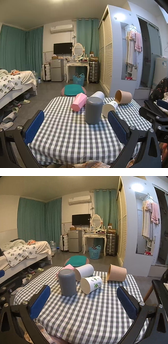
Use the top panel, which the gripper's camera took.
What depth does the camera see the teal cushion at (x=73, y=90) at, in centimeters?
77.0 centimeters
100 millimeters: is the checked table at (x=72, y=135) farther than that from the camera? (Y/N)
Y
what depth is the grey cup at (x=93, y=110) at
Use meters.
0.280 meters
